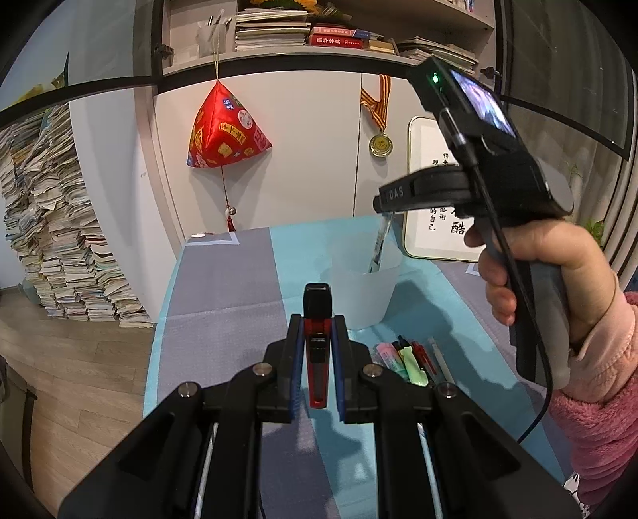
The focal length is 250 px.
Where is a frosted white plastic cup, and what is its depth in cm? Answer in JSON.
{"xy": [362, 294], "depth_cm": 24.5}
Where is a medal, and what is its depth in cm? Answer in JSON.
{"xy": [379, 143], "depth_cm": 58.3}
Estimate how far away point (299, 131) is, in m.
0.541
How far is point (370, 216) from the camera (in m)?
0.497
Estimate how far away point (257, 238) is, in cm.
43.1
